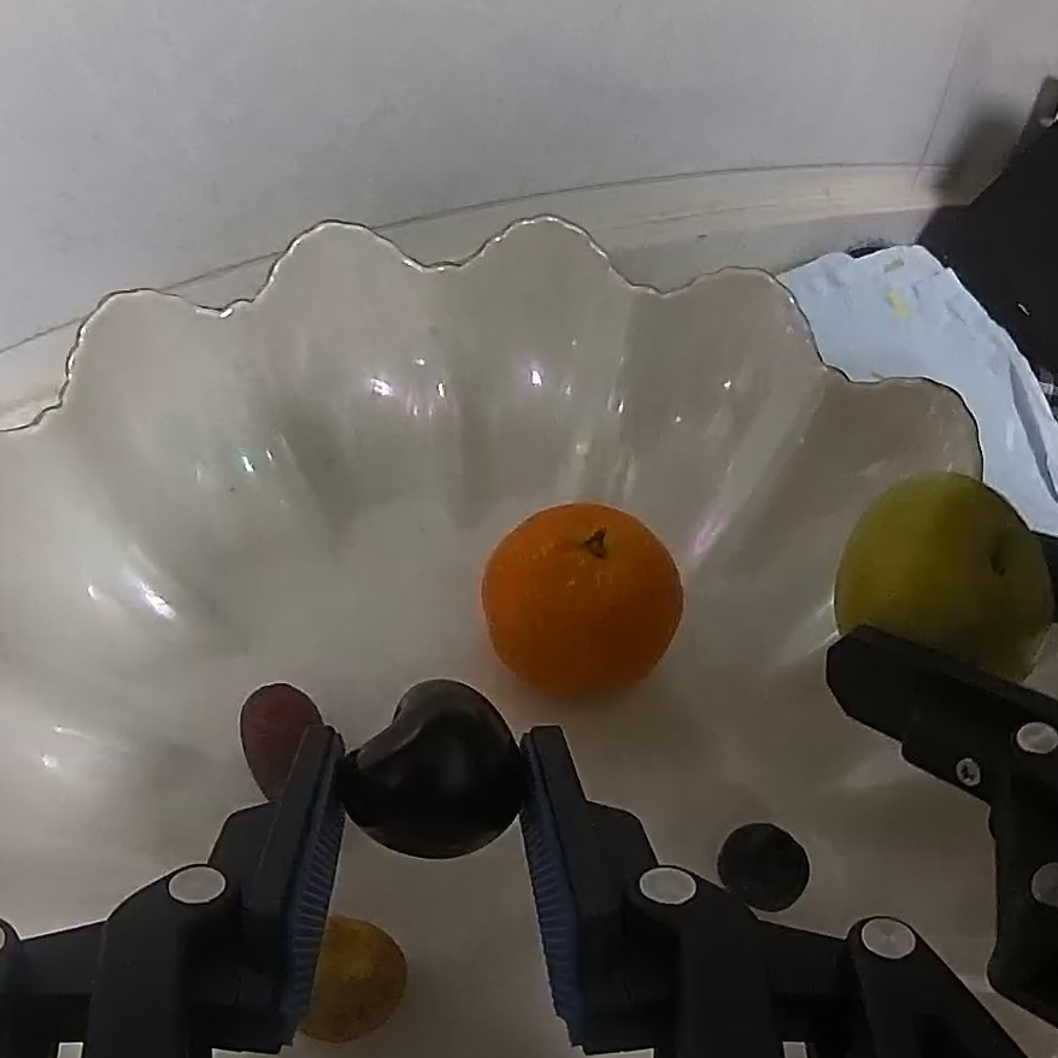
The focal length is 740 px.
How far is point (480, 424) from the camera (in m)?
0.20
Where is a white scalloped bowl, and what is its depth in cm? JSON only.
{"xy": [224, 512], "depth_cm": 18.9}
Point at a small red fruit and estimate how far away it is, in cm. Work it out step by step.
Pixel: (272, 735)
Edges: (249, 768), (297, 689)
Size in pixels = sqrt((297 - 249)**2 + (768 - 689)**2) = 92 px
Actual size ~ 2.1 cm
Depth = focal length * actual size / size in pixels = 740 * 2.1 / 92 = 16.9 cm
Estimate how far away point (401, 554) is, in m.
0.20
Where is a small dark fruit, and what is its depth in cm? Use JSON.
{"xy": [763, 864], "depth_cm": 13.9}
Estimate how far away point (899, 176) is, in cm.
30.5
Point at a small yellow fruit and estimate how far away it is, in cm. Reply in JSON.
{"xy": [363, 982], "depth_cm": 12.3}
